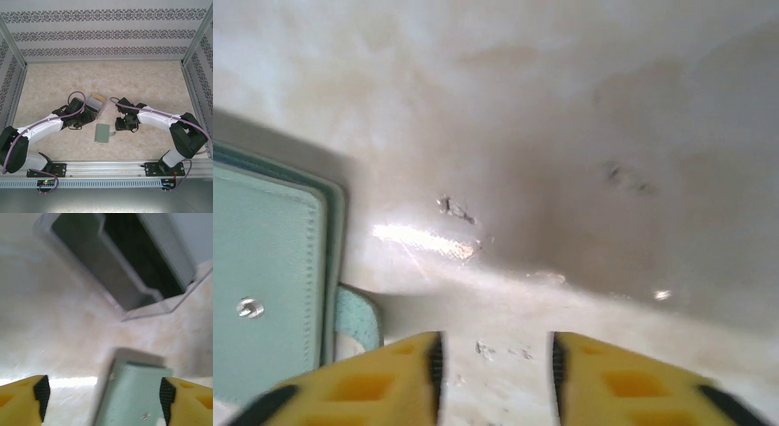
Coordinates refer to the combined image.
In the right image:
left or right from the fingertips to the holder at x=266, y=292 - Left
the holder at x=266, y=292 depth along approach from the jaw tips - 4cm
